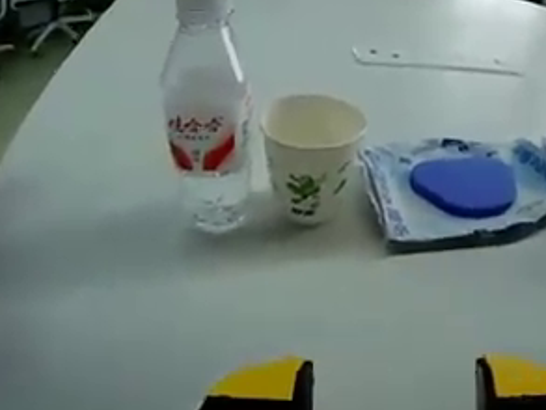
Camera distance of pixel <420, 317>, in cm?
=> 24.0 cm
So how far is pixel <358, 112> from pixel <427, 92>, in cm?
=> 23.9 cm
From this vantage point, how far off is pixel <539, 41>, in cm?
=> 66.7 cm
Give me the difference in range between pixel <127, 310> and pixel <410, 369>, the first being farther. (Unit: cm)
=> 3.5 cm
